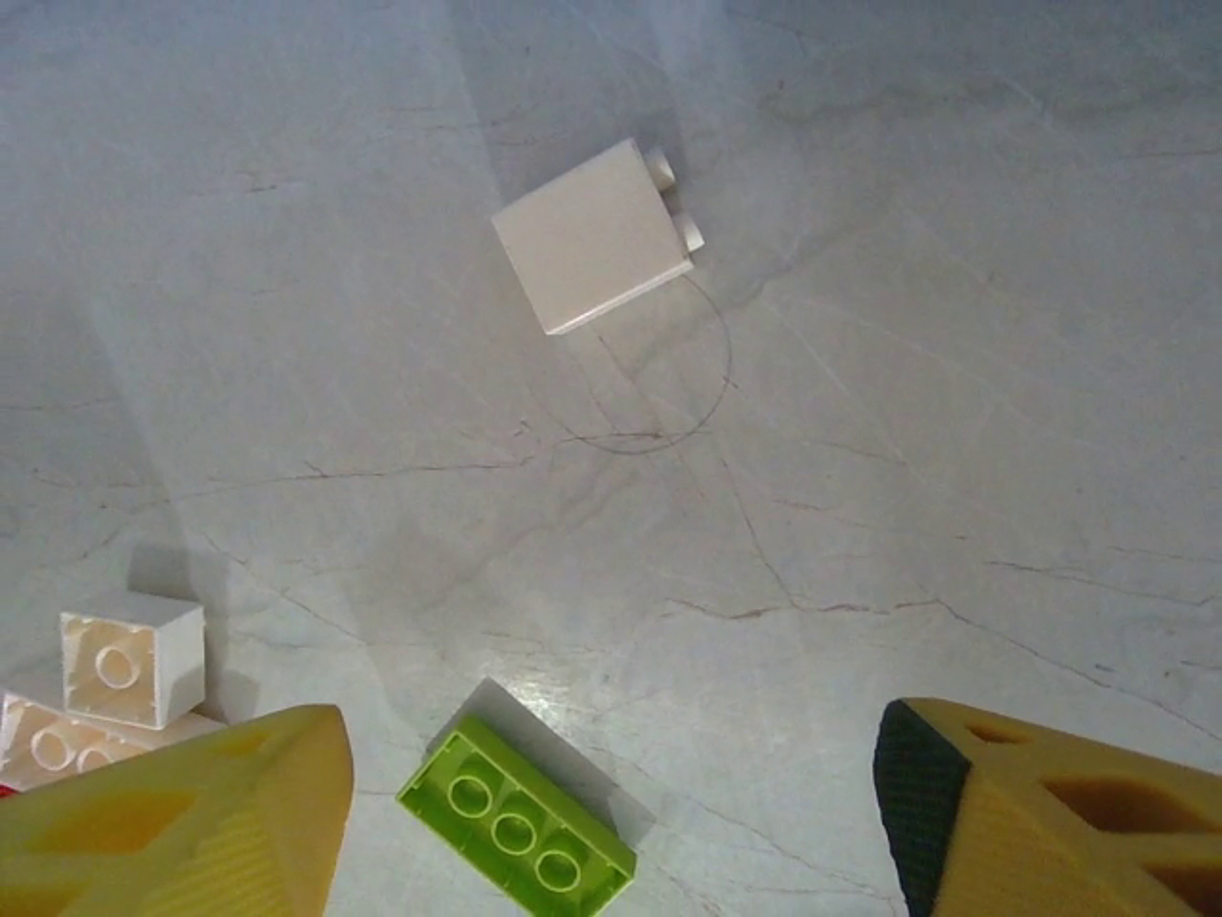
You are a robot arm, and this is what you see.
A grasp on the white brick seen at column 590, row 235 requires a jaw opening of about 3.9 cm.
